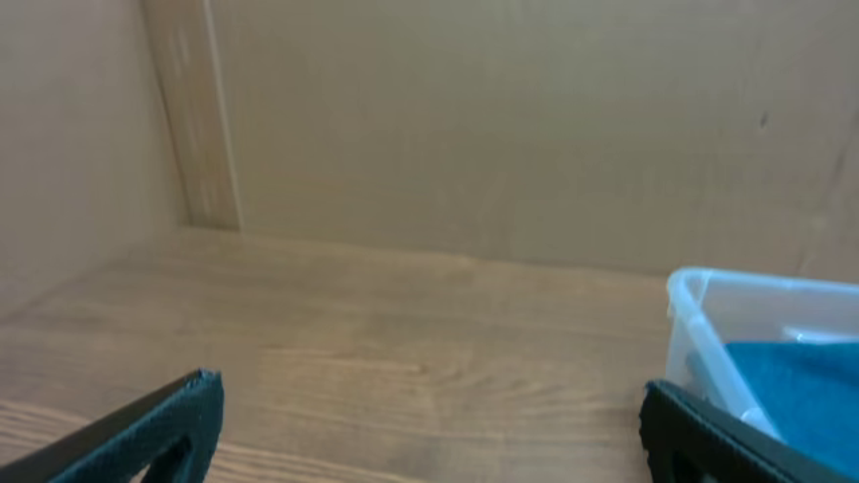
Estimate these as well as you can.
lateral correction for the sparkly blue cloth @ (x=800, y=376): right
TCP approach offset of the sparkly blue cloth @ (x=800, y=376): 13.3 centimeters
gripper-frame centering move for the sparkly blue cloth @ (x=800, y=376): 22.9 centimeters to the right / 11.9 centimeters down
